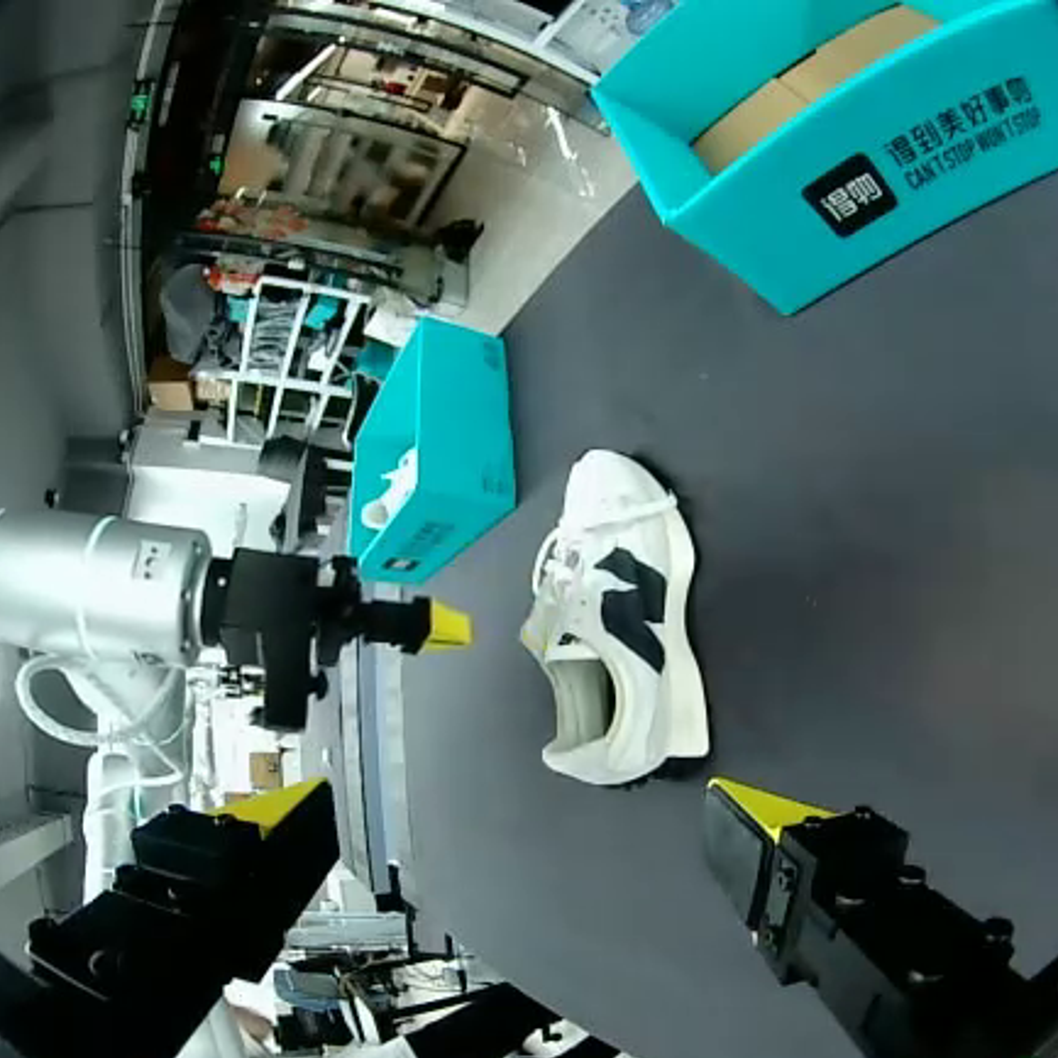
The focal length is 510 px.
If you traced a finger across the picture starting from its right side, would it hit the shoe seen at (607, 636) after the shoebox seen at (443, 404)?
no
Which direction, left or right, in the image should the shoebox be carried to place it onto the shoe?
right
In a y-up frame laid over the photo, is the y component of the offset vector from the shoe toward the shoebox positive or negative?
positive
Scanning upward from the bottom edge of the image, which of the shoebox or the shoe do you hit first?
the shoe
